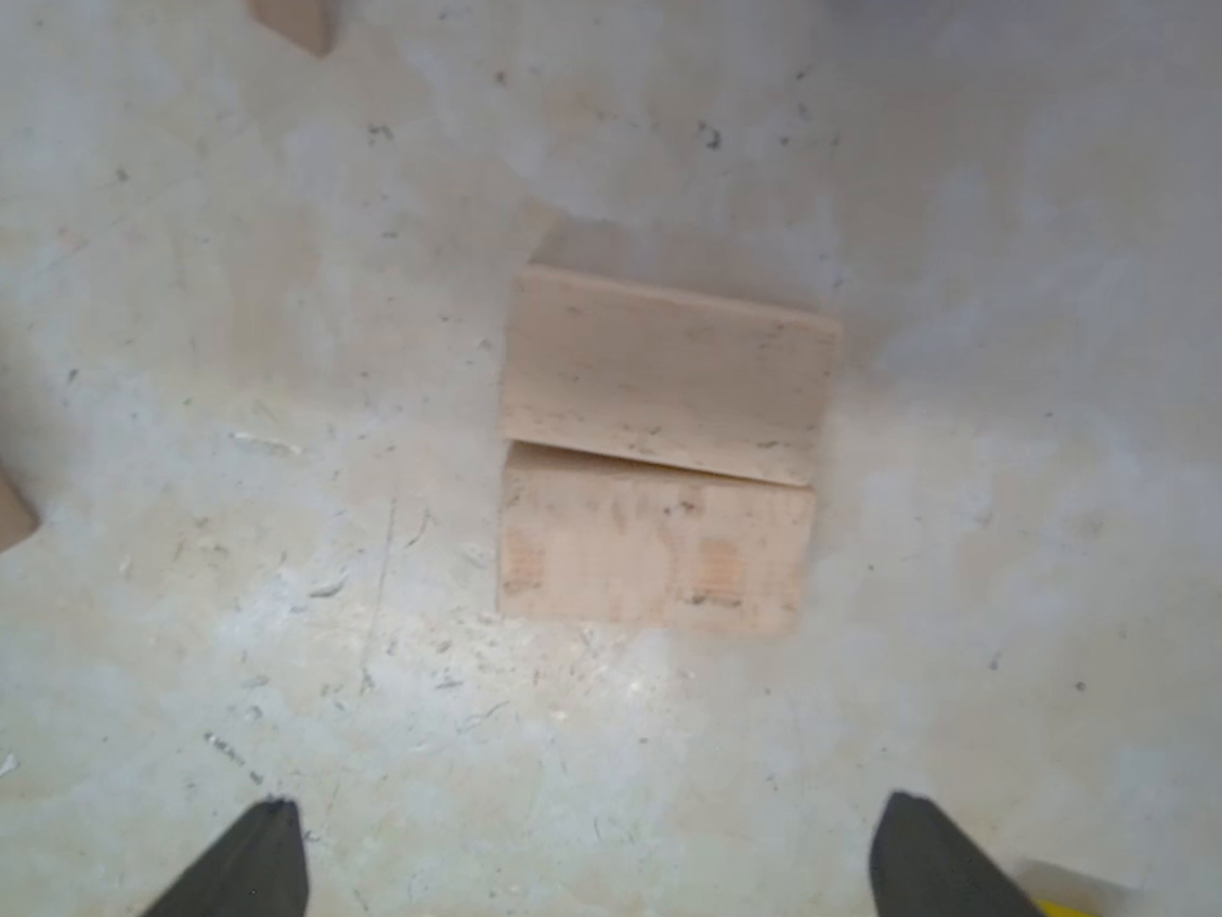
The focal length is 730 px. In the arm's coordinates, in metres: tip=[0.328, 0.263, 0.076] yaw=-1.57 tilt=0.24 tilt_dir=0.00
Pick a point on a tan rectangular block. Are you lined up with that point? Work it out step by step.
Tan rectangular block: at (642, 372)
Where the gripper would land: (601, 611)
Offset right in the picture ~ 0.007 m
Offset up in the picture ~ 0.043 m
Picture right, in the arm's axes = (cos(yaw), sin(yaw)) = (cos(-1.57), sin(-1.57)) = (0.001, -1.000)
Picture up, in the arm's axes = (-sin(yaw), cos(yaw)) = (1.000, 0.001)
Move = offset right * picture right + offset up * picture up = 0.007 * (0.001, -1.000) + 0.043 * (1.000, 0.001) = (0.043, -0.007) m
New position = tip + move = (0.328, 0.263) + (0.043, -0.007) = (0.371, 0.256) m
Length of the move = sqrt(0.043**2 + (-0.007)**2) = 0.044 m
Lined up (within 0.02 m)? 0.044 >= 0.02, so no
